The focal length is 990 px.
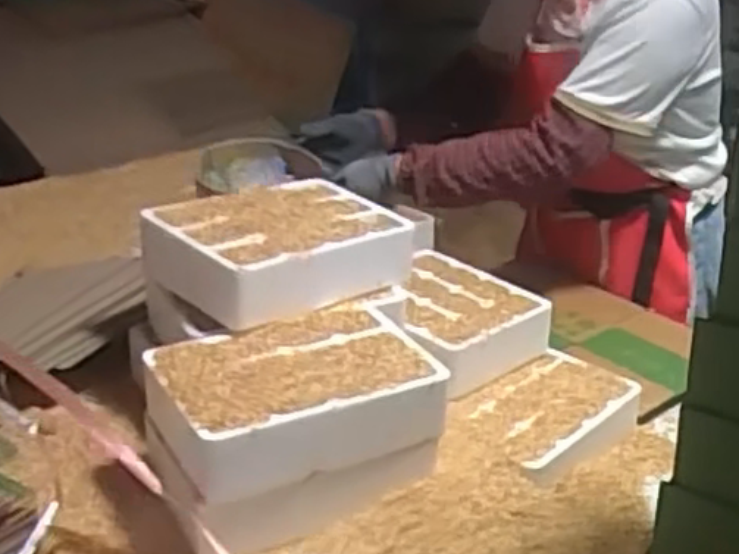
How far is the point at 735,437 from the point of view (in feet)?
2.684

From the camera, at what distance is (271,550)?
98.7 cm

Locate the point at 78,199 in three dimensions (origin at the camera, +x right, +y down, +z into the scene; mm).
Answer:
(-460, -129, 1796)

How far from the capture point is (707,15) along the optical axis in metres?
1.388

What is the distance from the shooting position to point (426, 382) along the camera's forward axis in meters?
0.994

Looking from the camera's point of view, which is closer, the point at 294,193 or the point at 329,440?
the point at 329,440

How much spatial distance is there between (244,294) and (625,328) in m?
0.690

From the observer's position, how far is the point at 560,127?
1412 mm

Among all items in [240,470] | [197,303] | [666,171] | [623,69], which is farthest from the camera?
[666,171]

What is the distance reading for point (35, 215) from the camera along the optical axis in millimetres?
1740

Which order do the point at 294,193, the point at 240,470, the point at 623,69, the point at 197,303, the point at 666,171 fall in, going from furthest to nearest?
the point at 666,171
the point at 623,69
the point at 294,193
the point at 197,303
the point at 240,470

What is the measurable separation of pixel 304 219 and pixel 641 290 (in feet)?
2.305

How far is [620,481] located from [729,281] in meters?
0.456

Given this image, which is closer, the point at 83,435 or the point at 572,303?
the point at 83,435

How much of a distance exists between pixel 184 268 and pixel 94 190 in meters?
0.736

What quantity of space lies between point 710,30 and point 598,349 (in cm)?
50.7

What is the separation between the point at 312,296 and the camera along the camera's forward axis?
113.1cm

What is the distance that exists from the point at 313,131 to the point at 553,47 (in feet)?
1.378

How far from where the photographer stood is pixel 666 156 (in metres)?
1.537

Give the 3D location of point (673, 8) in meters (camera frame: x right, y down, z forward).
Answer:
(0.431, -0.386, 1.362)

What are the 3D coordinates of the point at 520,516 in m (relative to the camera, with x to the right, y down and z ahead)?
(0.161, 0.253, 1.043)

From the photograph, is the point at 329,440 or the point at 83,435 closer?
the point at 329,440

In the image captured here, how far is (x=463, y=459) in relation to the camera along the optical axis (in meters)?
1.106
